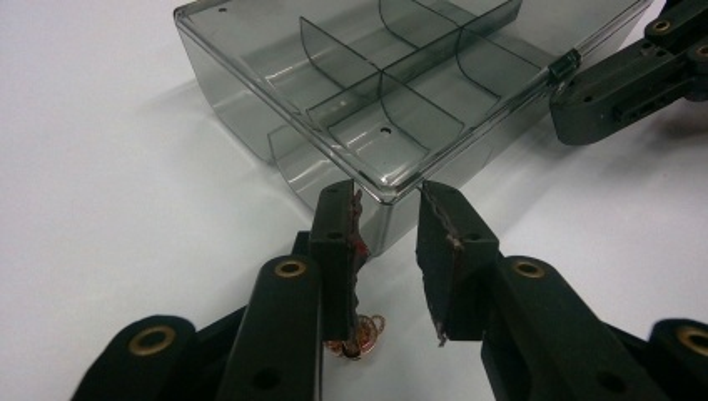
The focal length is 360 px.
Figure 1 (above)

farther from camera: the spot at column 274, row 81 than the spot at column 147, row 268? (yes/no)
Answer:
yes
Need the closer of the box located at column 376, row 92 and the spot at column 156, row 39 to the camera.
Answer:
the box located at column 376, row 92
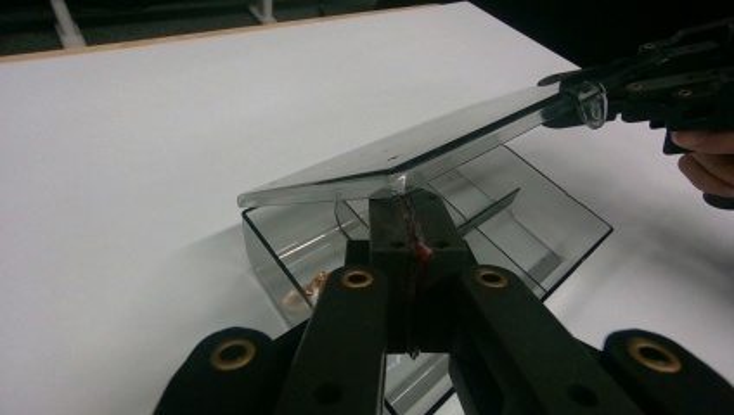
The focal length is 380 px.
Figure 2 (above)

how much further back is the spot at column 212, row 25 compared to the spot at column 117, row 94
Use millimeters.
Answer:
about 1373 mm
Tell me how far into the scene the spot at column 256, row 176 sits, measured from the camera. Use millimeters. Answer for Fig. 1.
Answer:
about 160 mm
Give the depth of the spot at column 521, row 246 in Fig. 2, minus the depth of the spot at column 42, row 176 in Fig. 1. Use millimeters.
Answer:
106 mm
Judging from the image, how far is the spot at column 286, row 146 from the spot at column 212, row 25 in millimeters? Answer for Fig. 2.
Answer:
about 1697 mm
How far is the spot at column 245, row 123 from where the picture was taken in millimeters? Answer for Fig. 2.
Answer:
about 296 mm
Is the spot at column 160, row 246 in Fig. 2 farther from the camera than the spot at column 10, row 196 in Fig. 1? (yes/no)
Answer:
yes
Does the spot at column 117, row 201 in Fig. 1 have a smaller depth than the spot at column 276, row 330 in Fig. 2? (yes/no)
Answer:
yes
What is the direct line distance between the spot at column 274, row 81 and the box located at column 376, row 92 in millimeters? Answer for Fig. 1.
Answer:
about 61 mm
